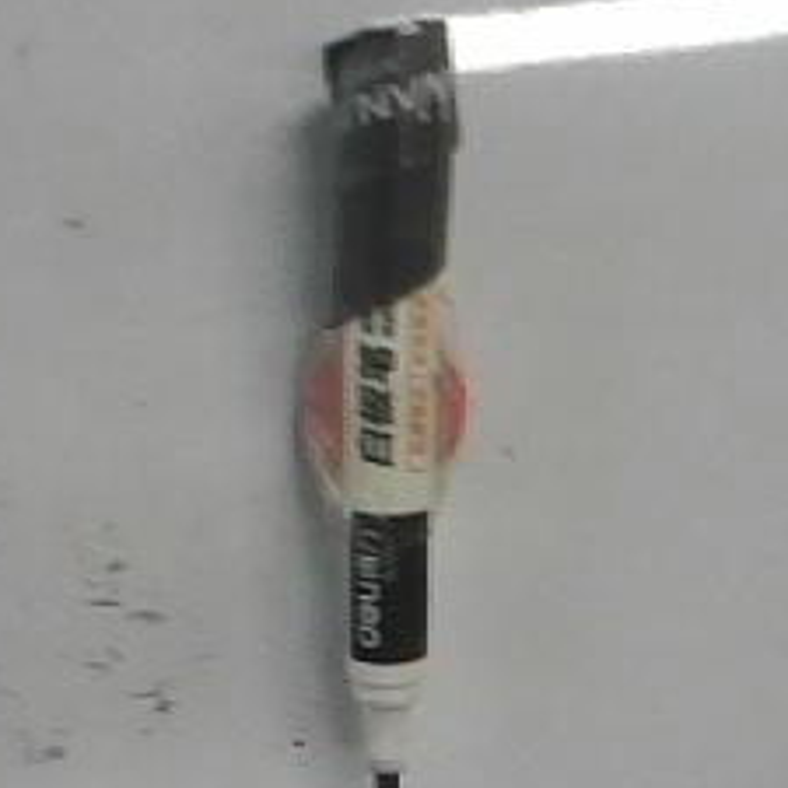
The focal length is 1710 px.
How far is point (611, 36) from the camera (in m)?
0.301
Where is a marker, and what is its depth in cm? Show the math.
Pixel: (386, 404)
Endpoints: (306, 413), (464, 413)
Size in pixels = 464 - 306 = 158 px
Physical size ≈ 2.8 cm
Depth = focal length × physical size / size in pixels = 1710 × 2.8 / 158 = 30.3 cm
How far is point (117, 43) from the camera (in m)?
0.296
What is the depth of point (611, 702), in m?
0.336
